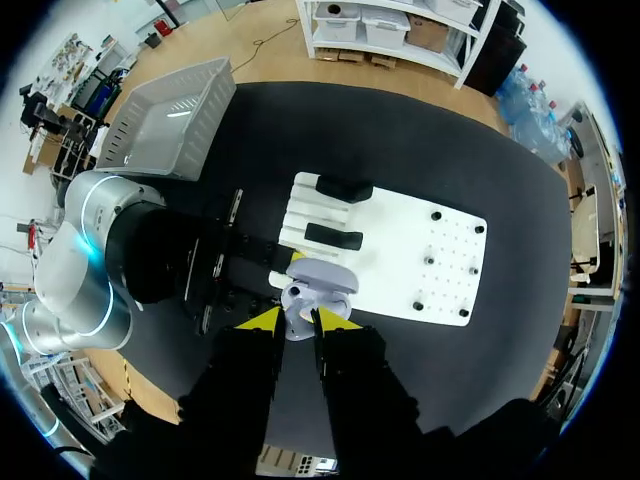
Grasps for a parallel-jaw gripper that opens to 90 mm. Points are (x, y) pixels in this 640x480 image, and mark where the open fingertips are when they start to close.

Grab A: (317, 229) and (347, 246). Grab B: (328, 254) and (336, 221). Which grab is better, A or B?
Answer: B

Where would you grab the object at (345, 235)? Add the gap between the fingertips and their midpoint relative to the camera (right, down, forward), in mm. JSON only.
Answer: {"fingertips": [[329, 255], [337, 221]], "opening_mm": 42, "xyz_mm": [32, 6, 255]}

